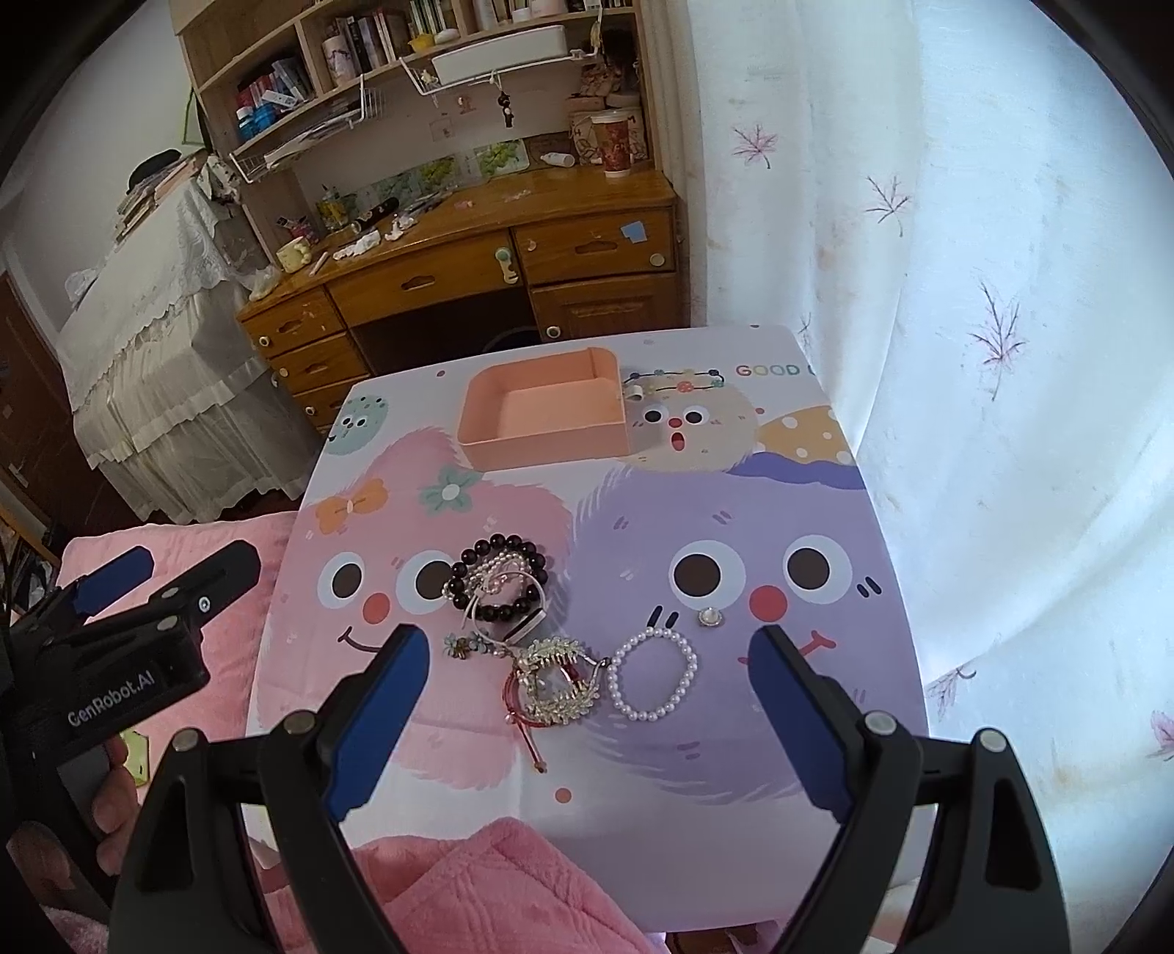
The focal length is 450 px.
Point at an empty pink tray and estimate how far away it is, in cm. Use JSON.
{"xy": [544, 439], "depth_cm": 44.4}
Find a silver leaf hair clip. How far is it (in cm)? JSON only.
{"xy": [558, 679], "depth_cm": 34.7}
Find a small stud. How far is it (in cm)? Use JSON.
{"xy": [710, 617], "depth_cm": 35.2}
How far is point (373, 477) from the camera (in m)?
0.512
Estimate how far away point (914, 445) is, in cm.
28.7
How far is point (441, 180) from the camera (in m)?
1.101
